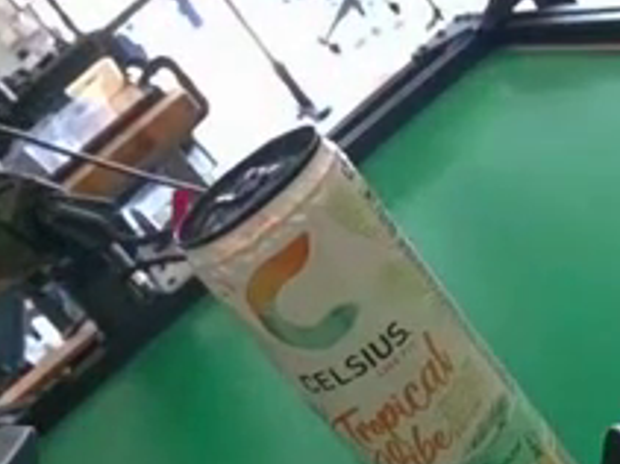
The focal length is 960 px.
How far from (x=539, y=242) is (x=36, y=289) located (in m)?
0.427

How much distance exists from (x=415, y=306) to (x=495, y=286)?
0.721 feet

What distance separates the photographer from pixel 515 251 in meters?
0.513

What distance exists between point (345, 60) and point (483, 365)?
3.708 metres

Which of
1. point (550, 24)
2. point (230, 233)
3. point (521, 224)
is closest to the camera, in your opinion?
point (230, 233)

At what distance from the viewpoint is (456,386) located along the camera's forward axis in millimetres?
296

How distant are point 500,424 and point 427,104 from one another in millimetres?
515

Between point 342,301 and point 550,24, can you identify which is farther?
point 550,24

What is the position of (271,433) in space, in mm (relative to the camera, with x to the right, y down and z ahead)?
(-21, 111, 515)

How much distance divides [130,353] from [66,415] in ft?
0.236

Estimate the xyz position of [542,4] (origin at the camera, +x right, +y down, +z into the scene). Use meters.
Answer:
(0.182, -0.178, 0.787)

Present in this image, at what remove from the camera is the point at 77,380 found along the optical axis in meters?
0.747

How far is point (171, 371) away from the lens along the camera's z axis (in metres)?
0.684

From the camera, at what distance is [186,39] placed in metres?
3.761

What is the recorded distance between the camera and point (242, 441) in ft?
1.733

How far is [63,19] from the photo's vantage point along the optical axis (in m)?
3.677

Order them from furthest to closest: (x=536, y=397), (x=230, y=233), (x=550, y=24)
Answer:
1. (x=550, y=24)
2. (x=536, y=397)
3. (x=230, y=233)

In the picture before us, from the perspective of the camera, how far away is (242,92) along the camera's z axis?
3.828 metres

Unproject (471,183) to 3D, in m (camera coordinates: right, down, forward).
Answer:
(0.101, -0.029, 0.619)

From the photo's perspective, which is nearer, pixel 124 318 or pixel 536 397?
pixel 536 397

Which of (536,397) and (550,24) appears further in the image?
(550,24)

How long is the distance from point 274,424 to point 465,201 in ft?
0.614

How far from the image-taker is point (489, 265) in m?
0.519
